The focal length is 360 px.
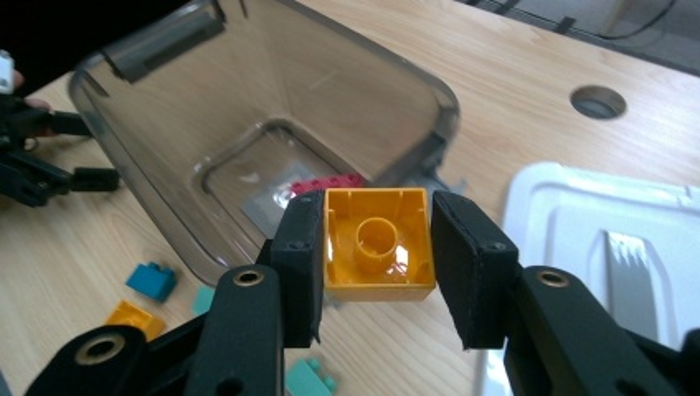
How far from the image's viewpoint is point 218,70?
32.0cm

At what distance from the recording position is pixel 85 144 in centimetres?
39.5

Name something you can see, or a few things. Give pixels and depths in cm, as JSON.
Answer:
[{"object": "small yellow-orange plastic building block", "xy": [378, 241], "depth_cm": 10.6}]

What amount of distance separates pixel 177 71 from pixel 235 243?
151 mm

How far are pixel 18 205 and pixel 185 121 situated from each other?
19.9cm

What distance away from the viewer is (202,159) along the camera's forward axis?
0.360 meters

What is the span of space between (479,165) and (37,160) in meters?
0.382

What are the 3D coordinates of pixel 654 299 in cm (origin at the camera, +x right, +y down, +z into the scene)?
(20.5, 6.8, 23.9)

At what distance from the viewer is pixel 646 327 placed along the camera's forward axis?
22.8 cm

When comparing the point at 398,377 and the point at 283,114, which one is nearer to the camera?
the point at 398,377

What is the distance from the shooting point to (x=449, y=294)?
8.4cm

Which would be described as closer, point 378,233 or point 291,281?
point 291,281

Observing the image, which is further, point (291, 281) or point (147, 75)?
point (147, 75)

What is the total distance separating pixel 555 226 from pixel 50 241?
1.437ft

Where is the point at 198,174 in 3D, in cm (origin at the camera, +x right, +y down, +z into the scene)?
(-14.8, -2.3, 35.3)

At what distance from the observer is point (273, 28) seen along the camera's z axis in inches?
11.88

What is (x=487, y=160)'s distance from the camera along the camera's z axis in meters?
0.325

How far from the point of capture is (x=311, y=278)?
73 mm
